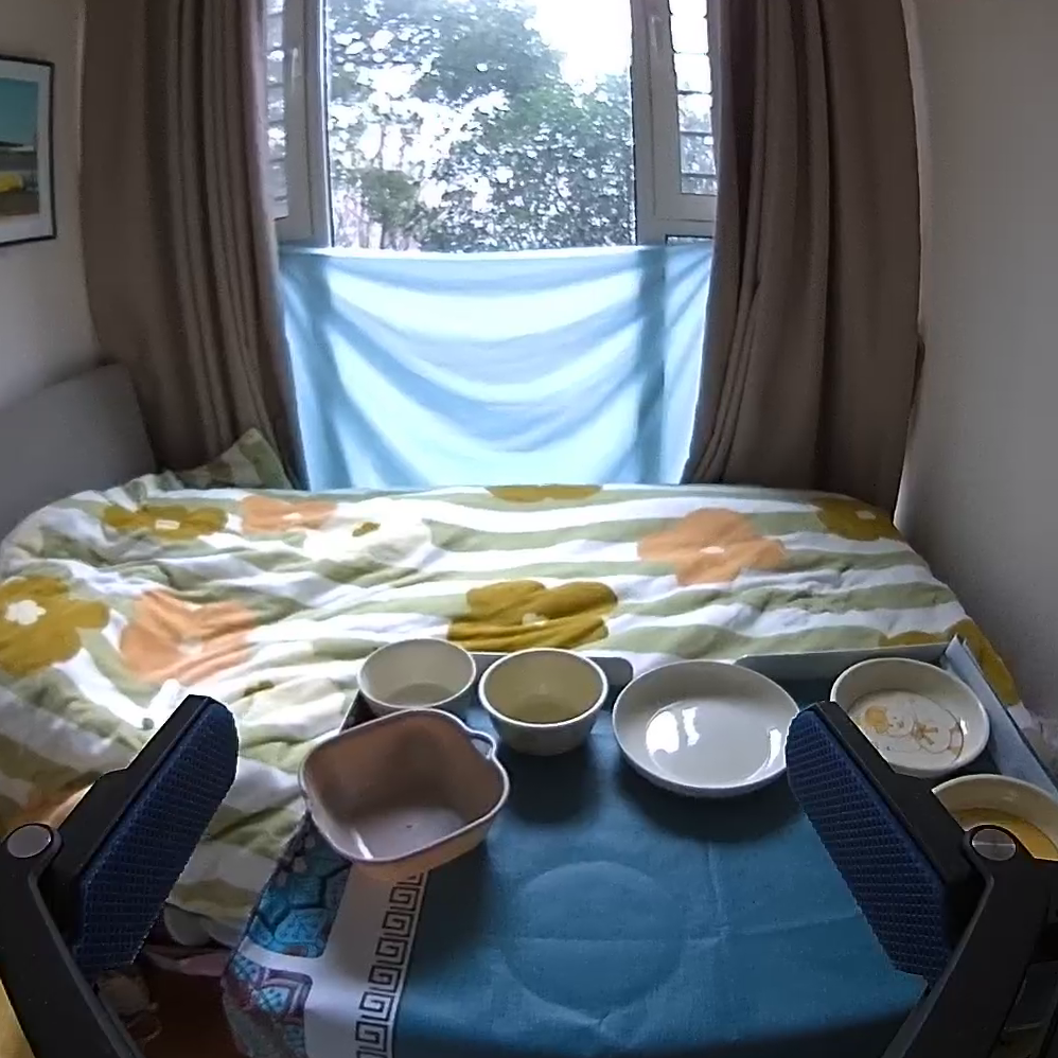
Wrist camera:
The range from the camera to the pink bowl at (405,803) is twenty inches.
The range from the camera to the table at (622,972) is fourteen inches.
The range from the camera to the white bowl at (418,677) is twenty-five inches.
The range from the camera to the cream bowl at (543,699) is twenty-four inches.
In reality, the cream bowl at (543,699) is four inches wide.
